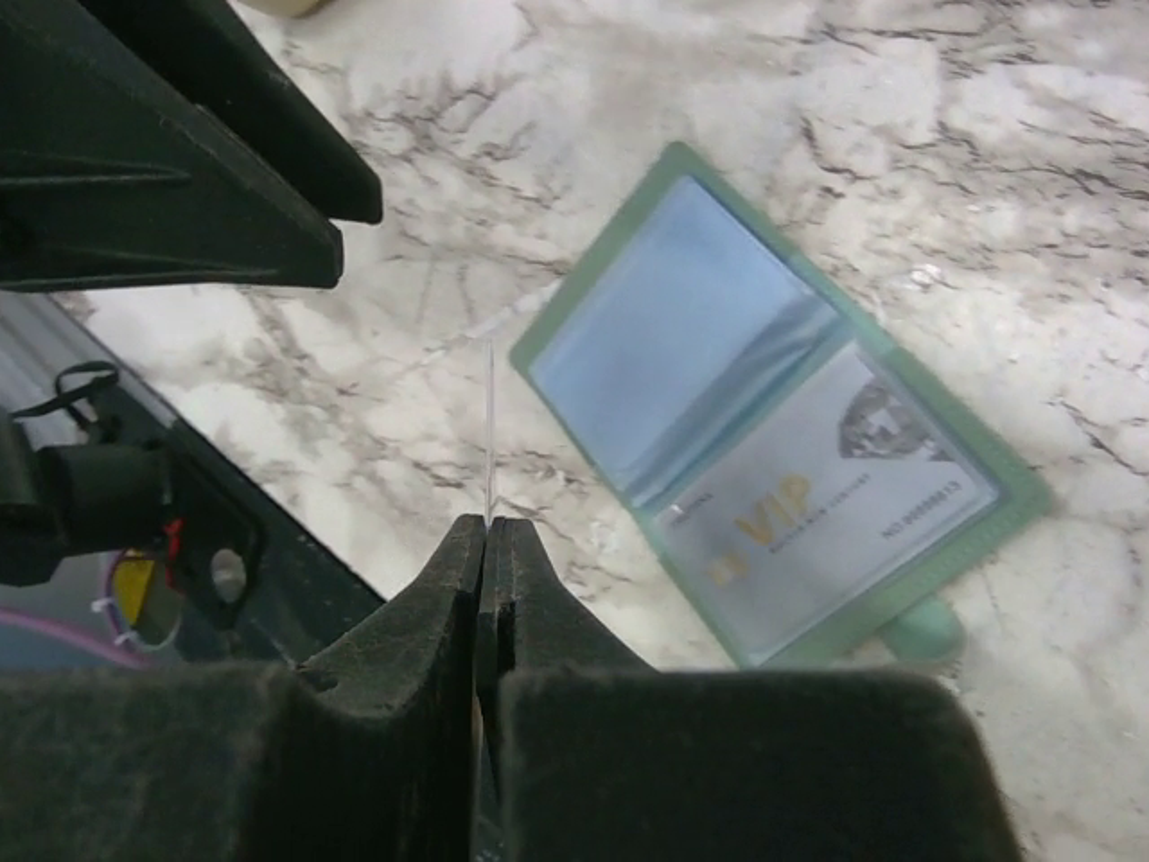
Q: Teleop here, how wide is the pale credit card so I can set the jaws?
A: Roughly 59 mm.
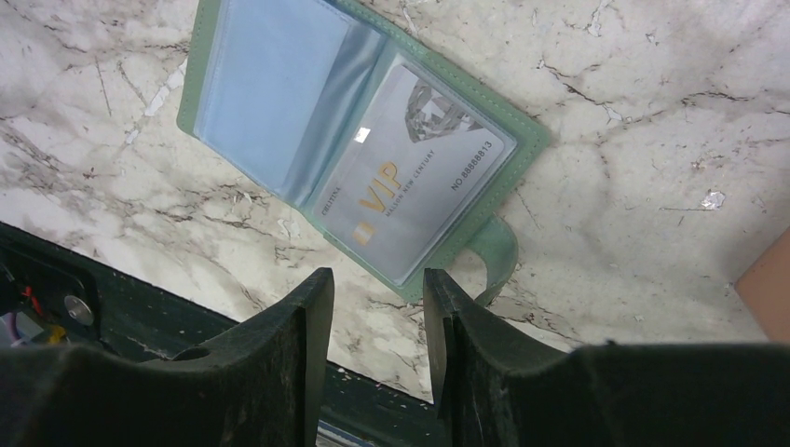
Q: Teleop here, how wide is the pale grey VIP credit card so I can set the jaws?
A: Roughly 59 mm.
